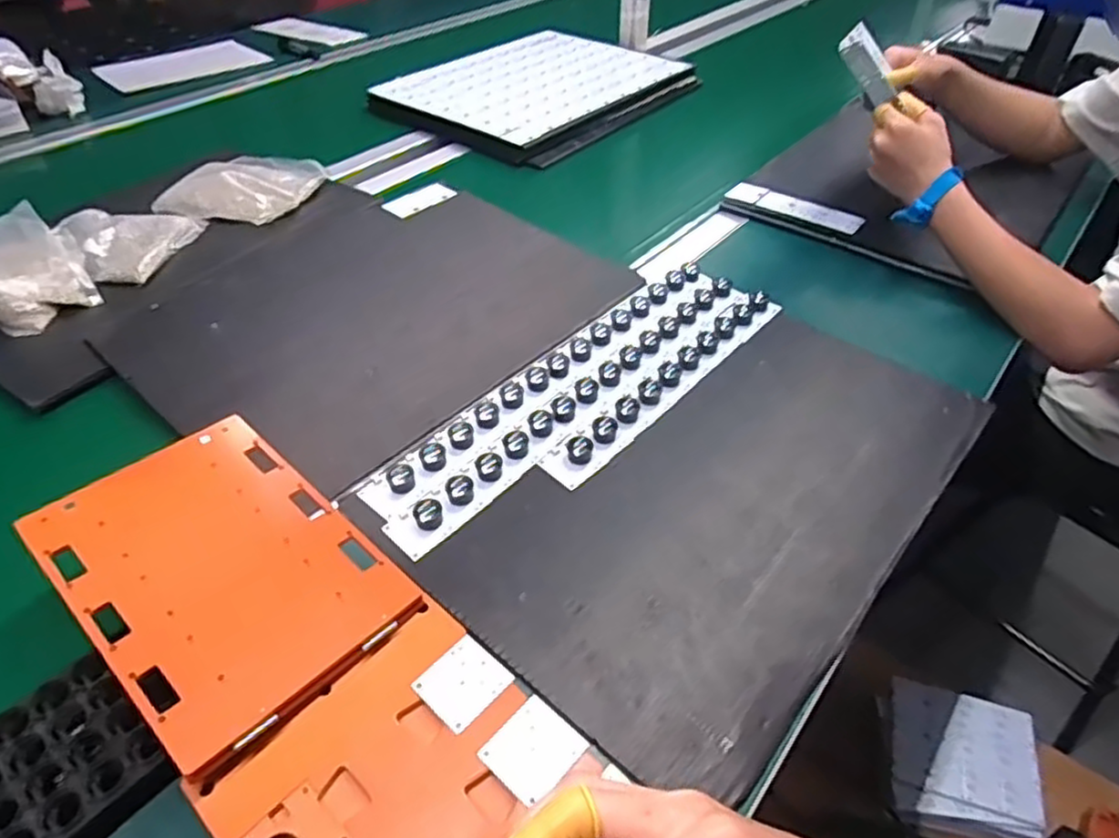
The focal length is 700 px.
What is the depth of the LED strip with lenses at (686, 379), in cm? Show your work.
Endpoints: (550, 476), (762, 291)
Real span ≈ 27.1 cm
Span in pixels = √((762 - 550)² + (476 - 291)²) = 281 px
Distance = focal length × real span / span in pixels = 700 × 27.1 / 281 = 67.5 cm
